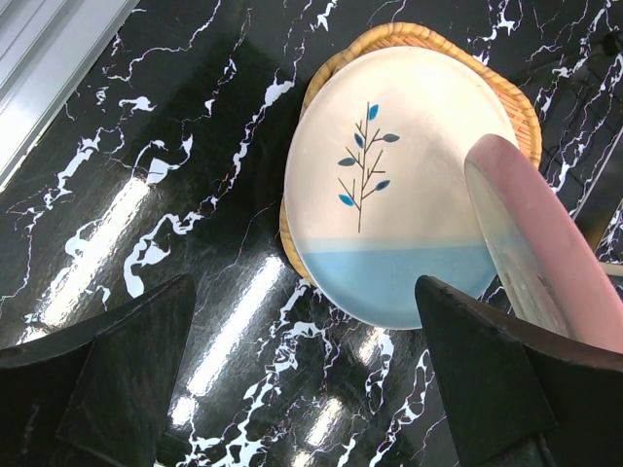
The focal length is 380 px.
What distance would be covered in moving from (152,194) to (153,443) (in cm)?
20.3

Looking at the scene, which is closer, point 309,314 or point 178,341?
point 178,341

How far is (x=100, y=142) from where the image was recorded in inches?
10.40

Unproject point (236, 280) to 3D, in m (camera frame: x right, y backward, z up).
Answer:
(-0.061, -0.303, -0.035)

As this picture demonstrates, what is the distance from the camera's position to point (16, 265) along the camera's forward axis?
0.841ft

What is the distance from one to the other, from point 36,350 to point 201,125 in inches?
9.23

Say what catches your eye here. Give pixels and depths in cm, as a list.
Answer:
- cream-and-blue plate [399, 185]: 28.0 cm
- tan plate [419, 33]: 27.8 cm

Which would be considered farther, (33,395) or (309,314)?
(309,314)

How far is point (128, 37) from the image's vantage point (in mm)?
263

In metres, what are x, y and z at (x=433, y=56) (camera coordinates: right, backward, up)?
(0.087, -0.272, 0.130)

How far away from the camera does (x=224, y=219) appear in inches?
11.62

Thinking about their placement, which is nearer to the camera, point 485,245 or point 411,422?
point 485,245

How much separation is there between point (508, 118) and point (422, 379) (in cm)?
24.8

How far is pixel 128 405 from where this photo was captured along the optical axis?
0.312ft

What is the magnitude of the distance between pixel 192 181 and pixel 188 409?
0.593 feet

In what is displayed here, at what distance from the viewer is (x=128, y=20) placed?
262 mm

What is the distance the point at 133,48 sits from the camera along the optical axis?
26.4 centimetres

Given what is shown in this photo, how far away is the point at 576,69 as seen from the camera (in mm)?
385
